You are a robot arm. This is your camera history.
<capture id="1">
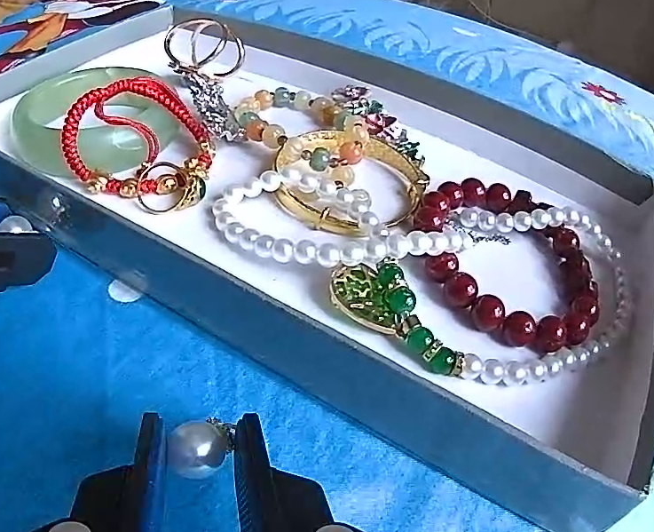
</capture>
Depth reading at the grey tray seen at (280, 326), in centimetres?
13.8

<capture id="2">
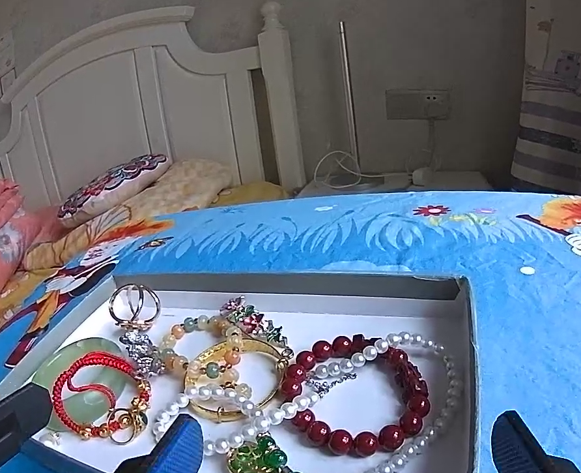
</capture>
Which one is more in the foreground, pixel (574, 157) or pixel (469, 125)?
pixel (574, 157)

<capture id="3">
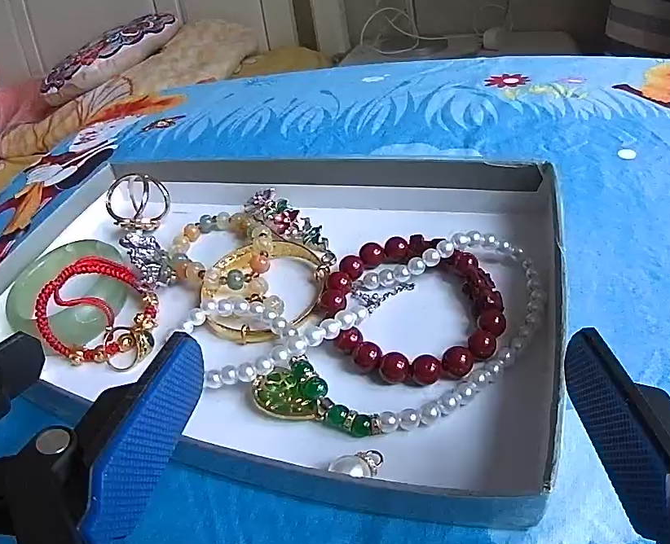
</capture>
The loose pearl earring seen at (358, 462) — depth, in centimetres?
16.4

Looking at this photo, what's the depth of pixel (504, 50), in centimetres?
89.4

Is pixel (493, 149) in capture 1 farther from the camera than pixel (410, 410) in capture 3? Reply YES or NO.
YES

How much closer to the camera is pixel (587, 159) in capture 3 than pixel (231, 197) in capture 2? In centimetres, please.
86.0

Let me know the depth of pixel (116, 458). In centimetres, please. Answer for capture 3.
7.7

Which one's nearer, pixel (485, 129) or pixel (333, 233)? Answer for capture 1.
pixel (333, 233)

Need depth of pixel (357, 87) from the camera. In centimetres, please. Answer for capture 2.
110.7

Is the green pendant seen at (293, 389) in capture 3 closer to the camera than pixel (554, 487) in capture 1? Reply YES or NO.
NO

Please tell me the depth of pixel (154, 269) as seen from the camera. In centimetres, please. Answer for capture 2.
40.8

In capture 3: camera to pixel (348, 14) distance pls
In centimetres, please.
108.9

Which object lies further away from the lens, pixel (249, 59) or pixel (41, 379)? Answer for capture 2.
pixel (249, 59)

